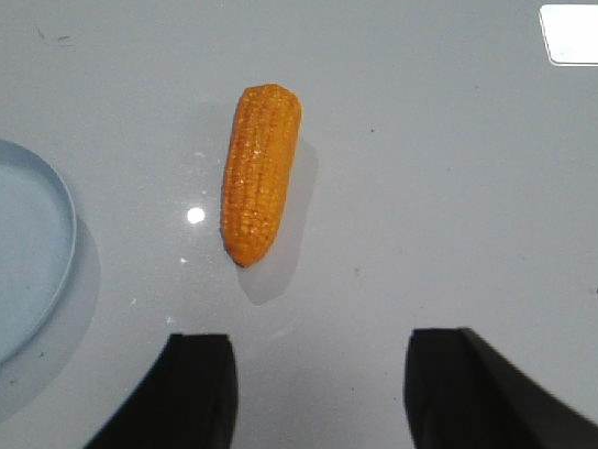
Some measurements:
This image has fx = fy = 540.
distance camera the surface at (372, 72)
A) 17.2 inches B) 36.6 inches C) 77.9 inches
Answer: A)
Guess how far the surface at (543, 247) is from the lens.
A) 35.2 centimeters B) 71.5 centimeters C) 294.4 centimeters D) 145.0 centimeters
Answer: A)
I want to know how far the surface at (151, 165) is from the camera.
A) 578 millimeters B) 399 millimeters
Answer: B)
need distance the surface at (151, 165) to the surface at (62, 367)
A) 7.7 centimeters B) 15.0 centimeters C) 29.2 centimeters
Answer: B)
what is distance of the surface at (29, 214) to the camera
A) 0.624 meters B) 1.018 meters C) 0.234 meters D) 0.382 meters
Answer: D)
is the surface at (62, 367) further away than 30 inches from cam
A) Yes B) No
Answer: B)
